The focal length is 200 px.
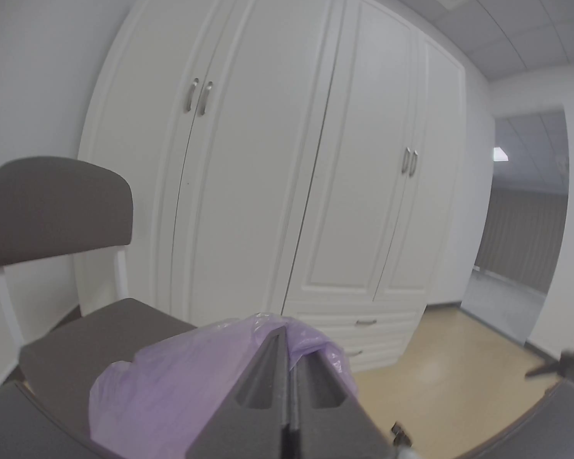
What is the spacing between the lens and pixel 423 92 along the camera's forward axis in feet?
2.174

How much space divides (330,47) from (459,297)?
280.0 centimetres

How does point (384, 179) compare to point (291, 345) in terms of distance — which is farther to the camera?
point (384, 179)

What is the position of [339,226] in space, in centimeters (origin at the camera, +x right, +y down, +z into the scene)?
(18.5, -1.2, 69.0)

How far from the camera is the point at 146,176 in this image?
1.696 ft

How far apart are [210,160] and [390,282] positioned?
33.49 inches

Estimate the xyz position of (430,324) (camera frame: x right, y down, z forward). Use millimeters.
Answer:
(1337, 882, 1495)

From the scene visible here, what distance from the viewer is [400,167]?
70.3cm

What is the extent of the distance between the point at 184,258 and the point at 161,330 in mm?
246

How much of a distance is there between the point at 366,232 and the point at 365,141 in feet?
1.097

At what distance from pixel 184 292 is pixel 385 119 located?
952 millimetres

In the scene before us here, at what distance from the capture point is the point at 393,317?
2.804 feet

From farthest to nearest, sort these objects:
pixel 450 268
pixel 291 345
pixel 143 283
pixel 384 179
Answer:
pixel 450 268 > pixel 384 179 > pixel 143 283 > pixel 291 345

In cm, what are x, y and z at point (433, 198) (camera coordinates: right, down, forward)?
(66.6, -14.2, 77.5)

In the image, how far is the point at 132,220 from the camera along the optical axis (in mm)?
476

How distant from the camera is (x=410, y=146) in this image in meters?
0.697

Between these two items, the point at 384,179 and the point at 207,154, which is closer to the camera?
the point at 207,154

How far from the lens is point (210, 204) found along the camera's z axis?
0.578 meters

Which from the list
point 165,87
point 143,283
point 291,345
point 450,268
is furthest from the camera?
point 450,268

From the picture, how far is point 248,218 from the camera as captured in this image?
613mm

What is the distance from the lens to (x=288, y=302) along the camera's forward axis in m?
0.702

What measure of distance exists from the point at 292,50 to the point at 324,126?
0.293 meters

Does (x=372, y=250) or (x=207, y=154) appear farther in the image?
(x=372, y=250)
